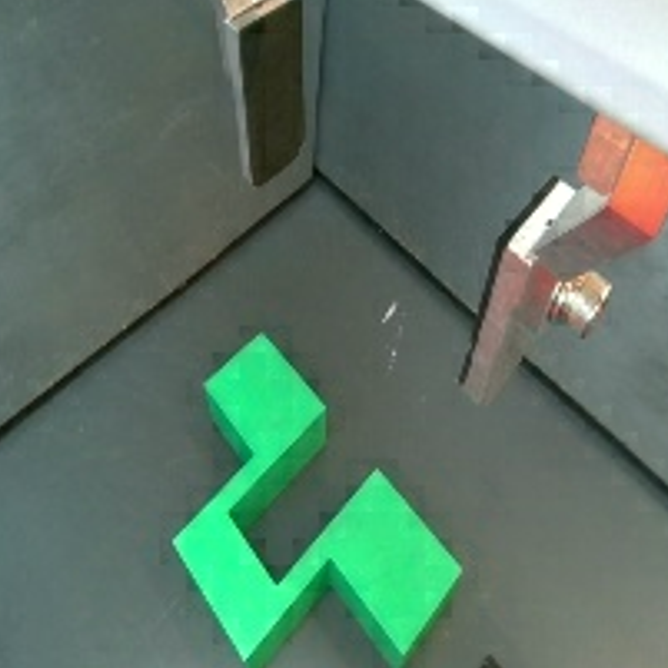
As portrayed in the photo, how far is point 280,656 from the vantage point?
0.265m

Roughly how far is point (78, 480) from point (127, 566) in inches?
2.24

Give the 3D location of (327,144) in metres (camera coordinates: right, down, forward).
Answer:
(-0.006, -0.118, 0.439)

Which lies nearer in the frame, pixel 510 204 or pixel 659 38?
pixel 659 38

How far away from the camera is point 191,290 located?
38.7 centimetres

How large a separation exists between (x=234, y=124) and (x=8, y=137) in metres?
0.150

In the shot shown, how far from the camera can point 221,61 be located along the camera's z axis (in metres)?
0.393

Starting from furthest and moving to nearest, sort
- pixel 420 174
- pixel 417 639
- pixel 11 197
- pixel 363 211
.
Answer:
pixel 363 211 → pixel 420 174 → pixel 11 197 → pixel 417 639

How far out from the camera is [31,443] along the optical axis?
0.325 meters

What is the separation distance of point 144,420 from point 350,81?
0.838 ft

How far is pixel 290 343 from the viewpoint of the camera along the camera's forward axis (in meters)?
0.363

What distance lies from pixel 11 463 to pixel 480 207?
332mm

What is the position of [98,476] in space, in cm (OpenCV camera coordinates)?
(-14.4, 6.5, 31.4)

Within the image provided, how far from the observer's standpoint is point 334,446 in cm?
32.5

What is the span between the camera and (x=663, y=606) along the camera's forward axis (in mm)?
278

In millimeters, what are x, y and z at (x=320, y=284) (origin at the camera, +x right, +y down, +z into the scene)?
(-10, -28, 390)

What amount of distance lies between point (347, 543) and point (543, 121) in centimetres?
24.3

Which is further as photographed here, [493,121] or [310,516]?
[493,121]

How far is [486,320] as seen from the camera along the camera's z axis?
124 millimetres

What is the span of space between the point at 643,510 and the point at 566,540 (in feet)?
0.170

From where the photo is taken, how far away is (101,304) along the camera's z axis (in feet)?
1.154

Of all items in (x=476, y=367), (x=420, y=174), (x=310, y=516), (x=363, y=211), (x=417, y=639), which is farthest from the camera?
(x=363, y=211)

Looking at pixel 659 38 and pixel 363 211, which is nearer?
pixel 659 38
